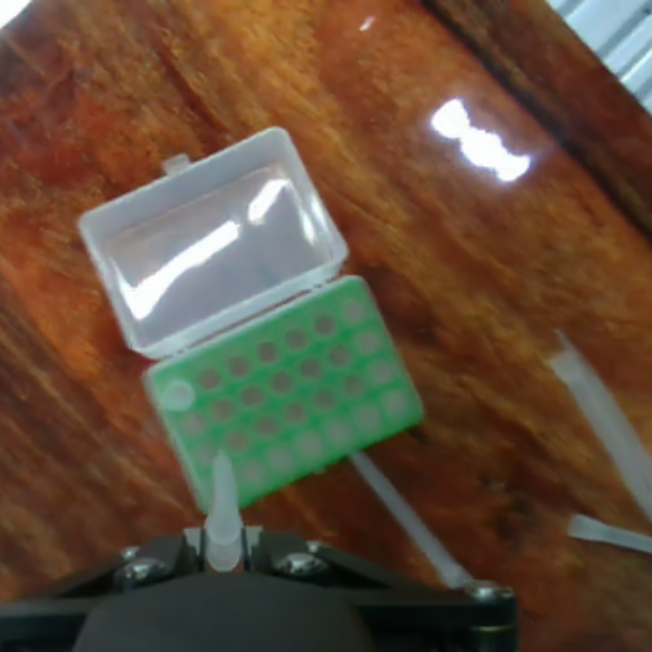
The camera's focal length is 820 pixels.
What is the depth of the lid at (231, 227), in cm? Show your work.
Real span ≈ 15.5 cm
Opposite edges: (105, 289), (314, 188)
Span in pixels = √((314 - 105)² + (289 - 188)²) = 232 px
Distance = focal length · real span / span in pixels = 820 · 15.5 / 232 = 54.8 cm
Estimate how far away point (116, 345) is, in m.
0.56
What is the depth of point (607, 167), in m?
0.57
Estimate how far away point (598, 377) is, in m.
0.57
